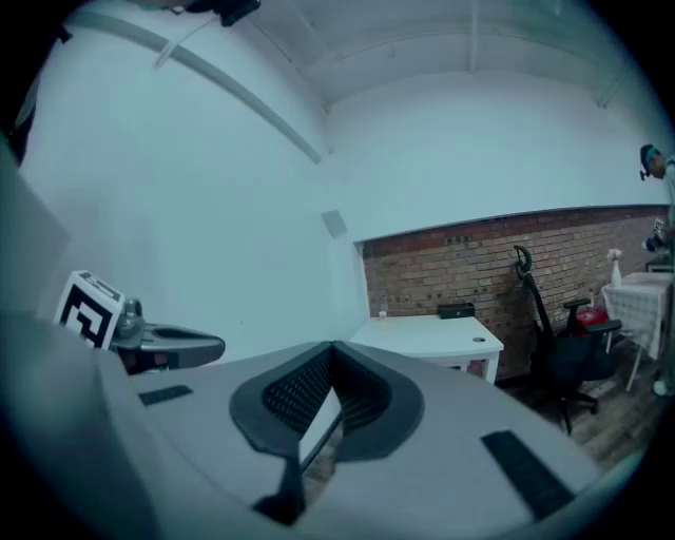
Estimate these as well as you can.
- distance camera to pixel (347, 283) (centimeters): 122.0
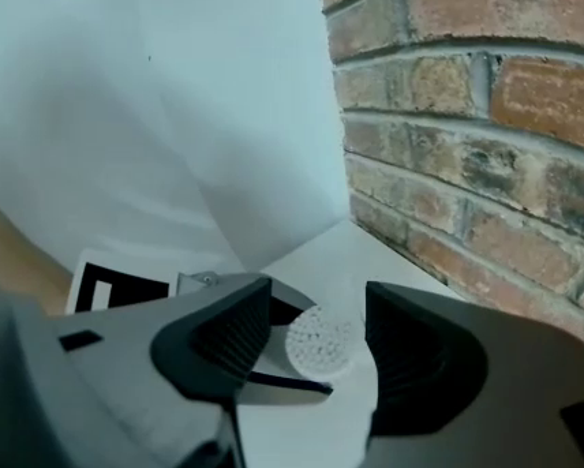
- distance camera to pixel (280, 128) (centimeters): 21.9
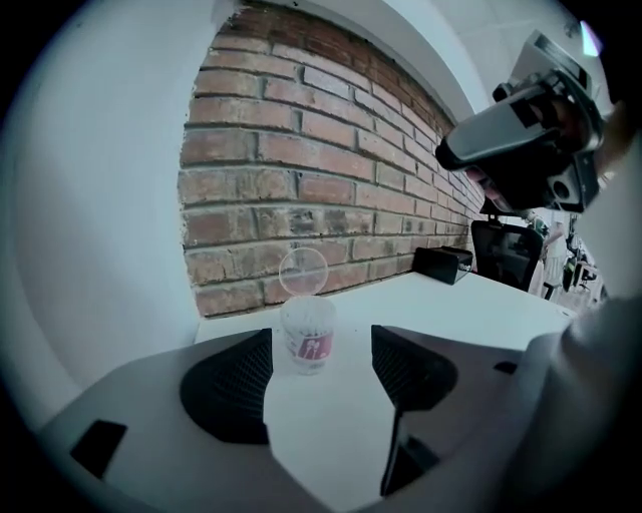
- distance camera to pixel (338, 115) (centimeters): 22.8
